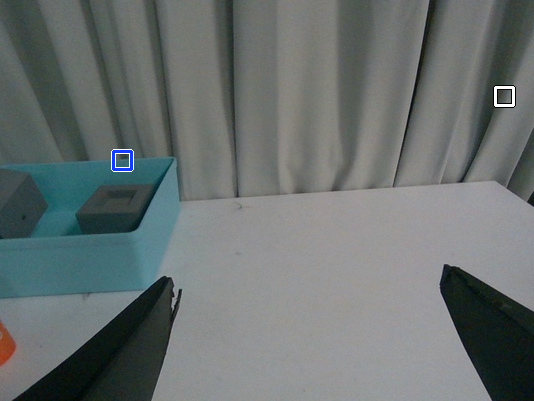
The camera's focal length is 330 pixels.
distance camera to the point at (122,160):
59.4 cm
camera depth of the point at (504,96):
59.1 cm
